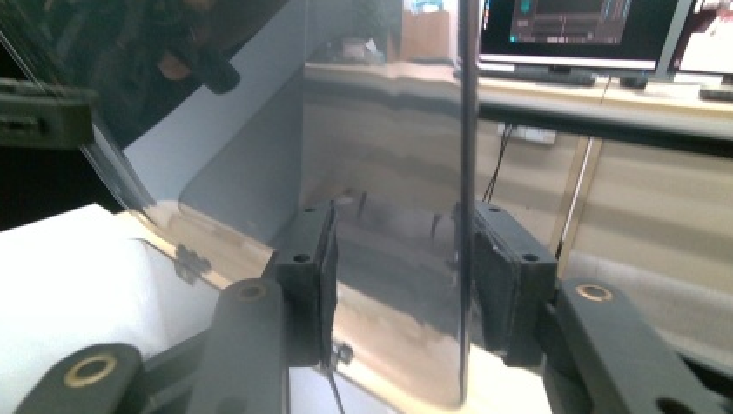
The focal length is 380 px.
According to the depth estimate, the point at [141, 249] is 23.8cm from the camera.
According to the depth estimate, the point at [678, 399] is 4.4cm from the camera.
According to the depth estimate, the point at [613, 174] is 109.1cm from the camera.
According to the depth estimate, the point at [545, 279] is 6.8cm from the camera.
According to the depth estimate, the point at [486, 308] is 7.8cm from the camera.
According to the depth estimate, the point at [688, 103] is 97.2cm from the camera.
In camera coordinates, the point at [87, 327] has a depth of 29.8cm.
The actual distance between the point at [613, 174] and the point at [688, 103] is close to 24.1cm.
